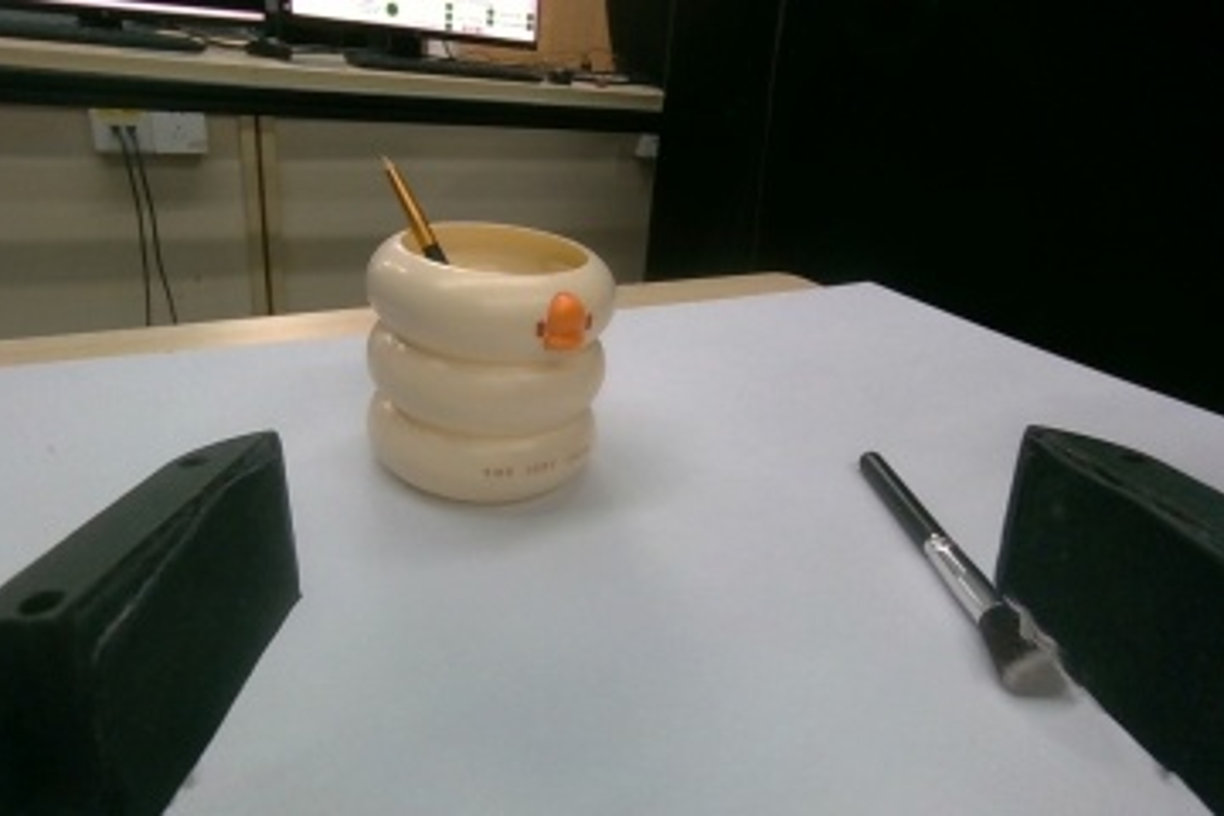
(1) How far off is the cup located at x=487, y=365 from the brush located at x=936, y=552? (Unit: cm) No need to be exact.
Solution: 20
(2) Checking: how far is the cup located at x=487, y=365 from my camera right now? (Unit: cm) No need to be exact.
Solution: 28
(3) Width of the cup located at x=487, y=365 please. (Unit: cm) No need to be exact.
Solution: 10
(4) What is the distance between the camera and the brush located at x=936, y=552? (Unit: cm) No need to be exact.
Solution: 30
